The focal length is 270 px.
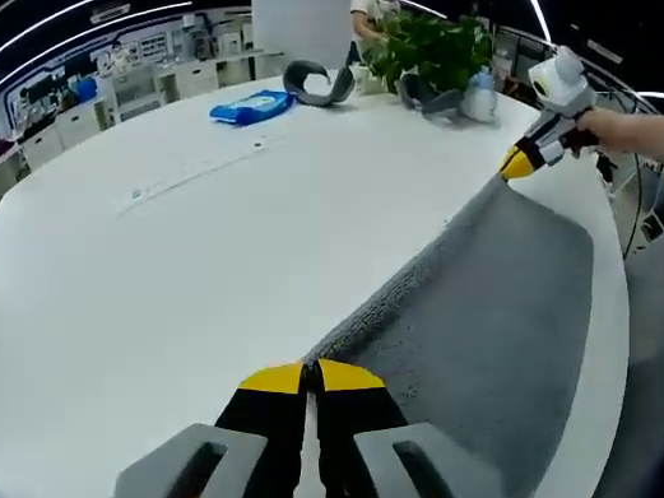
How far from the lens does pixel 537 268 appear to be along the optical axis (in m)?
0.216

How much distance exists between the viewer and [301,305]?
0.193 metres

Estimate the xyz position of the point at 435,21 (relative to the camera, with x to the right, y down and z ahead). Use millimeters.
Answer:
(260, -546, 440)

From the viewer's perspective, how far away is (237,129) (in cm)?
44.6

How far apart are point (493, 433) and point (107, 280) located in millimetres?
335

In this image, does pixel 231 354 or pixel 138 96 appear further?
pixel 138 96

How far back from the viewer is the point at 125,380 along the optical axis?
13.2cm

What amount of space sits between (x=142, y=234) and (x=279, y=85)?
72.5 cm

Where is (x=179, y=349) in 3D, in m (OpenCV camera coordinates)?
(-0.106, 0.072, 0.157)

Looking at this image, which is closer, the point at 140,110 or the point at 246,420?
the point at 246,420

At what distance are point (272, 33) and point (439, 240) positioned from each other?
145.59 inches

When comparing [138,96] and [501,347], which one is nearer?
[501,347]

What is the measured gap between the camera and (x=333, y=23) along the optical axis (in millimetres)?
2384

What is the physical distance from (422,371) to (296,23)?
3.437 metres

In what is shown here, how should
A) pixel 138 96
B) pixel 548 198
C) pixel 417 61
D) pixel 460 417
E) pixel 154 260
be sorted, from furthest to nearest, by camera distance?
pixel 138 96 > pixel 417 61 > pixel 548 198 > pixel 154 260 > pixel 460 417

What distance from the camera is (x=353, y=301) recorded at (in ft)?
0.646

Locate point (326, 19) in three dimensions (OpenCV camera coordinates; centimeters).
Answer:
(-2.3, -268.6, 231.9)

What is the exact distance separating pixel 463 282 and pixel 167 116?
29.71 inches

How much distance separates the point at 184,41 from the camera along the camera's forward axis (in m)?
2.163

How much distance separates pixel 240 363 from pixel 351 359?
7.1 cm

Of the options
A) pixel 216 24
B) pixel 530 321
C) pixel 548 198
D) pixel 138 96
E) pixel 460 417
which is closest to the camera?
pixel 460 417

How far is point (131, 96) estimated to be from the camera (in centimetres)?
161.5

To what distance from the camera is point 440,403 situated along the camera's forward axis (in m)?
0.132
